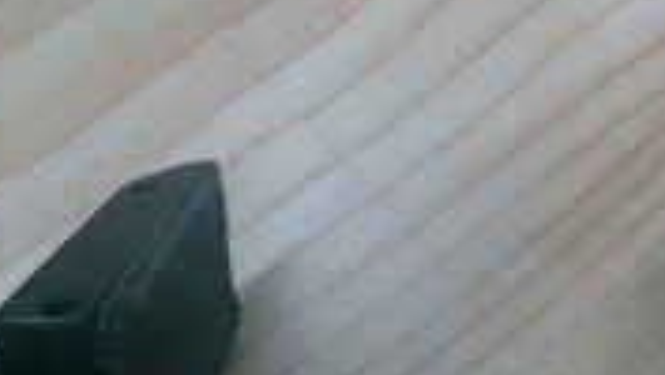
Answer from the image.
Input: Quick sanity check: the spot at <204, 181> more than 4 cm out from the camera? Answer yes or no.
Output: yes
Input: distance from camera to the spot at <463, 13>? Use a full sentence.
Output: Looking through the camera, the spot at <463, 13> is about 12.8 cm away.
Input: How far is the spot at <140, 54> from where the picture was taken? Use a full sentence.
Output: The spot at <140, 54> lies at roughly 13.2 cm from the camera.
Input: How much more remote from the camera is the spot at <133, 114> than the spot at <618, 294>? Use a full sentence.
Output: How much farther the spot at <133, 114> is than the spot at <618, 294> from the camera: 2.3 cm.
Input: In this picture, how far from the camera is the spot at <69, 230>? Use a full sentence.
Output: The z-distance from the camera to the spot at <69, 230> is 11.8 cm.
